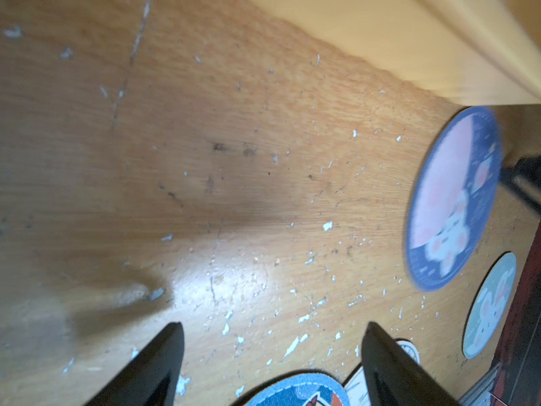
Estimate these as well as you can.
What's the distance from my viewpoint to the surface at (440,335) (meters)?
0.307 meters.
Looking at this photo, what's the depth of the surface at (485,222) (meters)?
0.299 meters.
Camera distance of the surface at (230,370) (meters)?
0.133 meters.
